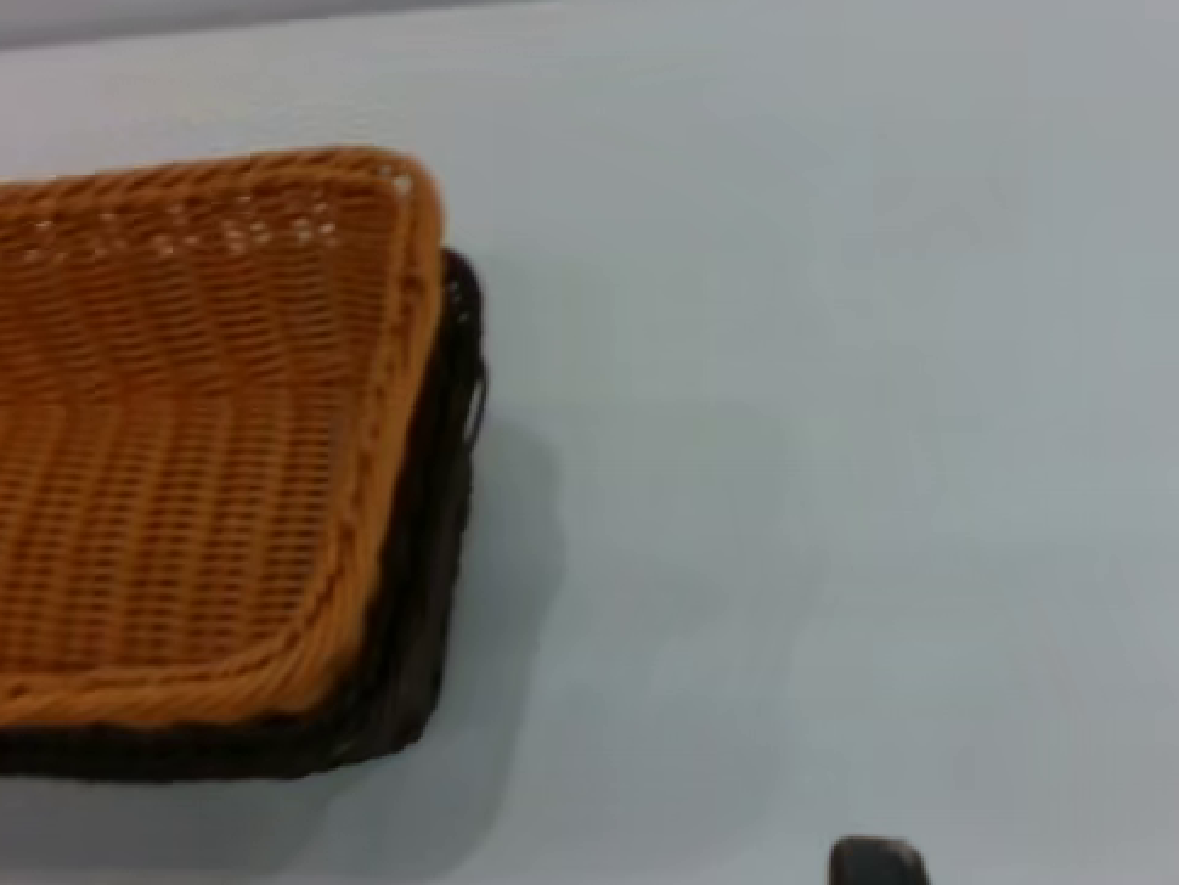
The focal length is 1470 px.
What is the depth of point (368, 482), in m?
0.434
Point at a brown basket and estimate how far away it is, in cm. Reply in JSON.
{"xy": [159, 429], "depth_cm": 57.8}
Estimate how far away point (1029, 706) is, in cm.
50.7
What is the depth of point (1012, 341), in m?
0.587
